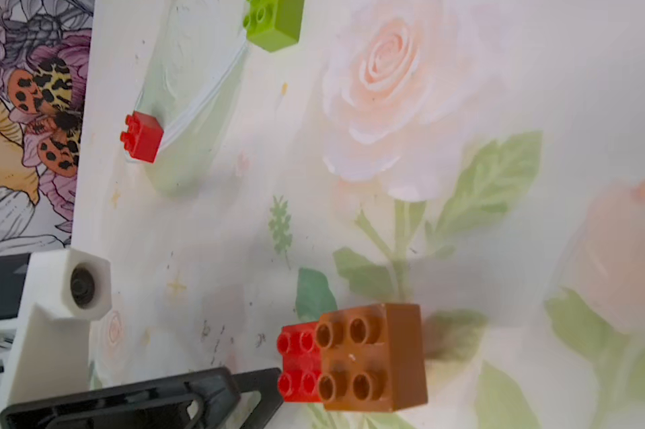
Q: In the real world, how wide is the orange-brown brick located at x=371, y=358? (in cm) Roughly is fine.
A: 4 cm
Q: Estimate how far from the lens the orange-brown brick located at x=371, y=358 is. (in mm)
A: 179 mm
